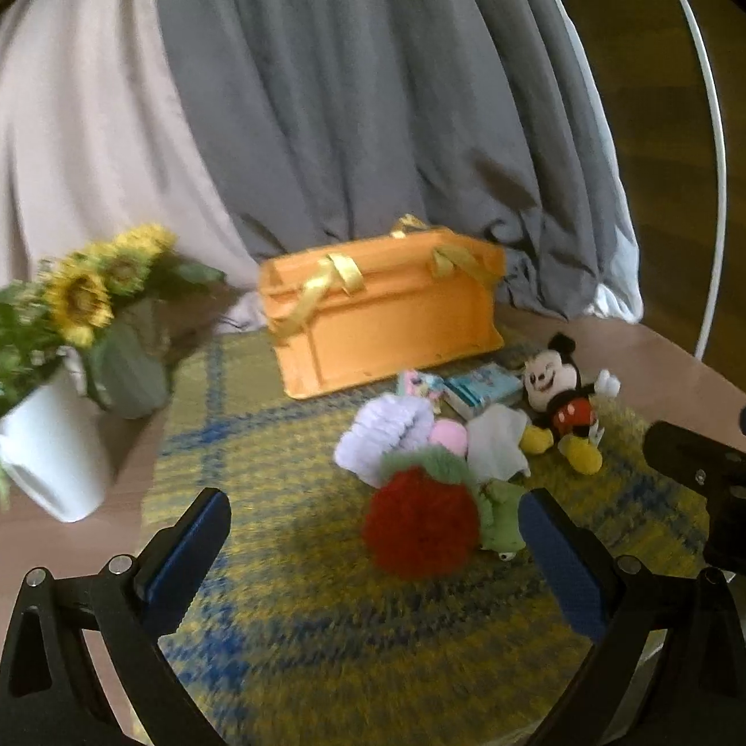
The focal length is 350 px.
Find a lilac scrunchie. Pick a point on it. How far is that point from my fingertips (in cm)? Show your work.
Where the fingertips would meet: pixel (373, 481), depth ≈ 13.1 cm
Lilac scrunchie: pixel (384, 436), depth ≈ 28.5 cm
Forward = object depth - fingertip depth = 28.5 - 13.1 = 15.4 cm
Right of the fingertips ≈ 0.9 cm
Down from the fingertips ≈ 0.4 cm
Total distance = √(forward² + right² + down²) = √(15.4² + 0.9² + 0.4²) = 15.4 cm
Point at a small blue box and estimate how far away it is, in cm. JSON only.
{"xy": [479, 388], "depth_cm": 34.8}
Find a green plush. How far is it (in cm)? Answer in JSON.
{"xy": [502, 517], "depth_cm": 21.4}
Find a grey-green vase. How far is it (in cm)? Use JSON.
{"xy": [129, 368], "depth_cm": 40.4}
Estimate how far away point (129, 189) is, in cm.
40.3
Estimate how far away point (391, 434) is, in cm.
28.3
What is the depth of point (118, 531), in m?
0.268
